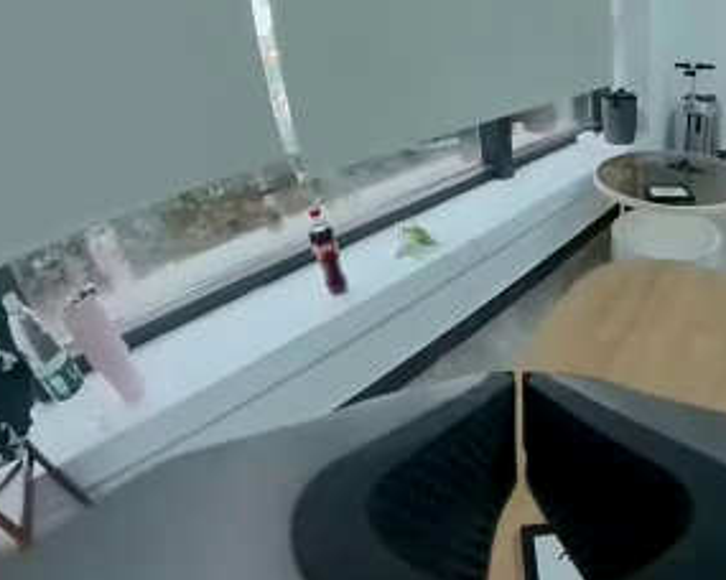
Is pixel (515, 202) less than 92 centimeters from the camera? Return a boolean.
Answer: False
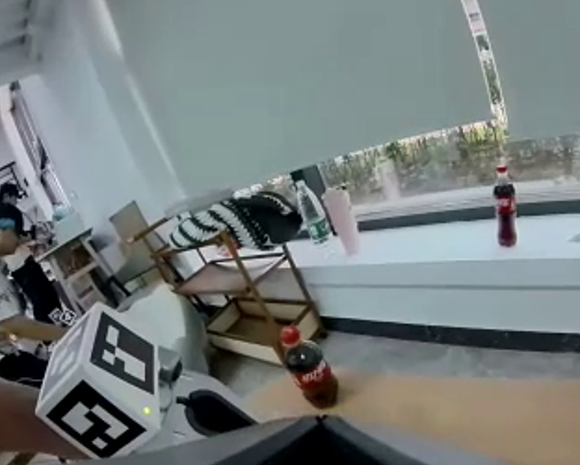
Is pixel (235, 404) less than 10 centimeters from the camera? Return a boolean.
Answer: False
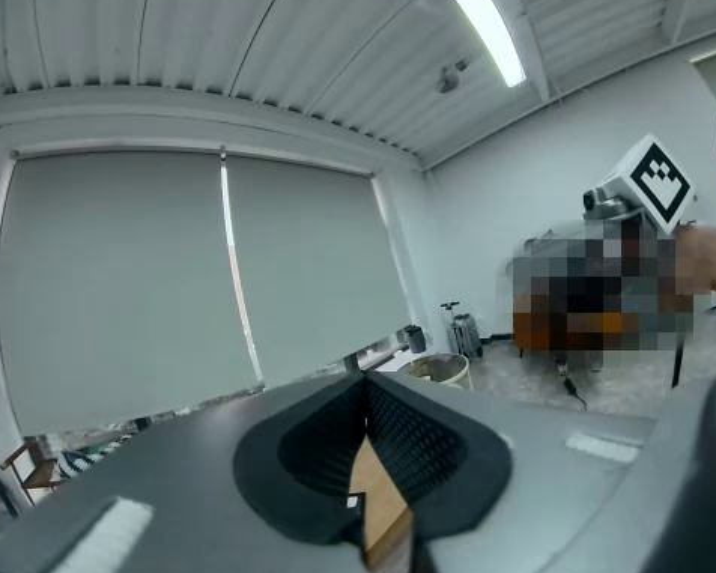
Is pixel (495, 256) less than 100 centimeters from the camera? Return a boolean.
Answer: False
